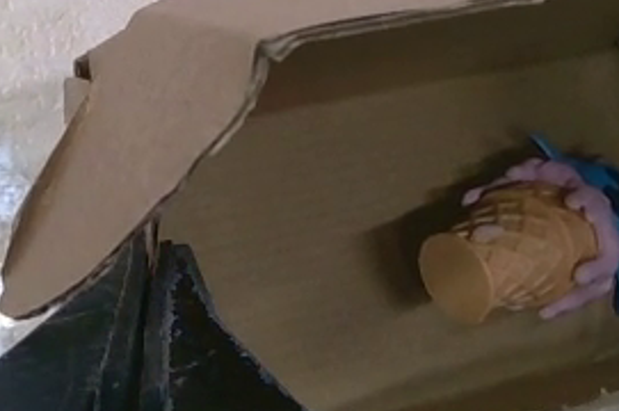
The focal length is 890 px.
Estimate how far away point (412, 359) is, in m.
0.24
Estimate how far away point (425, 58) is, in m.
0.25
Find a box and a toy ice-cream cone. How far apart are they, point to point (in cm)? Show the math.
Box: at (295, 124), depth ≈ 25.5 cm
Toy ice-cream cone: at (510, 259), depth ≈ 21.9 cm
Gap across the image ≈ 5.9 cm
Depth gap = 25.5 - 21.9 = 3.6 cm
Distance = √(gap across the image² + depth gap²) = √(5.9² + 3.6²) = 6.9 cm
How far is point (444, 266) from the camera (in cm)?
22.5
